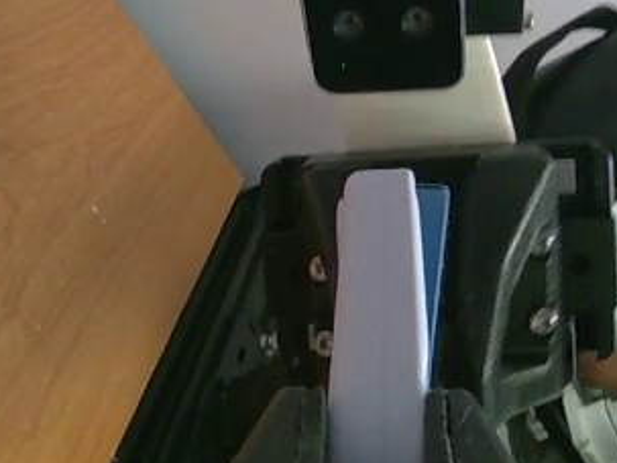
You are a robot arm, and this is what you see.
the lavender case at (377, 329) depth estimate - 4.0 in
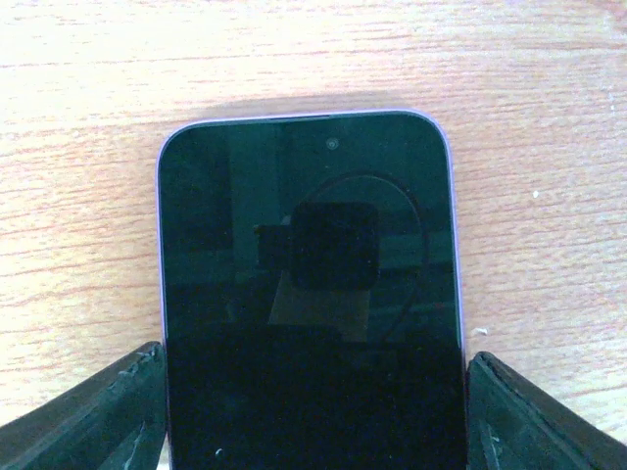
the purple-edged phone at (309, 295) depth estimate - 3.5 in
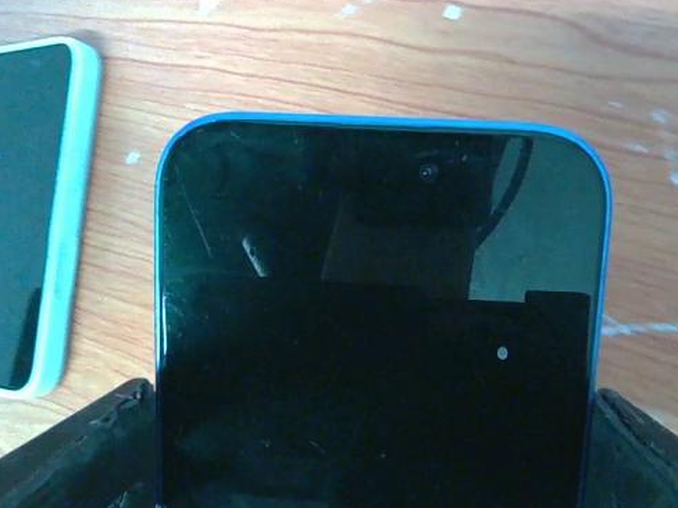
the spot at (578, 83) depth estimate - 5.9 in
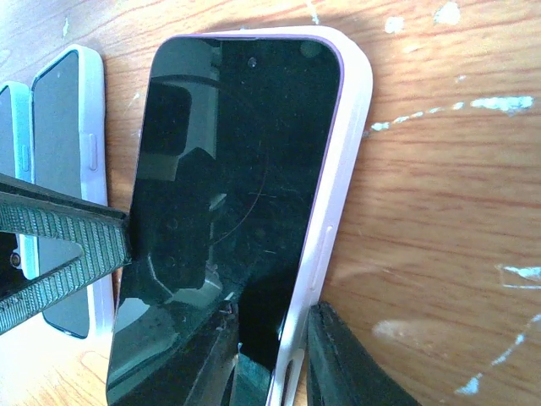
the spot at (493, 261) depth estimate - 2.8 in
